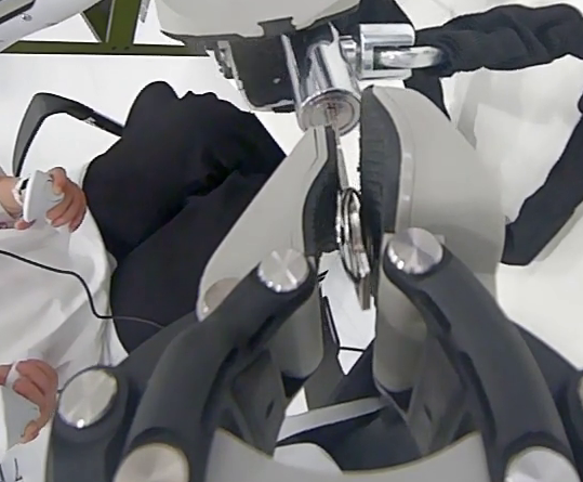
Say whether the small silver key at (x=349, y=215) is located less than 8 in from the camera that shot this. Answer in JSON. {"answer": true}
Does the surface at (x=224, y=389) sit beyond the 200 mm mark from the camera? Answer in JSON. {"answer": false}
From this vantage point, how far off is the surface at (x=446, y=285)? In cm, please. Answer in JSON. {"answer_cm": 8.4}
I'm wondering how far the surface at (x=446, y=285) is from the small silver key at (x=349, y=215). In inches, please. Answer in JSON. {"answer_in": 1.5}
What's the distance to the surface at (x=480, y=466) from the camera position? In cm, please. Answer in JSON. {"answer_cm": 6.6}
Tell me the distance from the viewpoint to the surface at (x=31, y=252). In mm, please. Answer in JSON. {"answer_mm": 849}
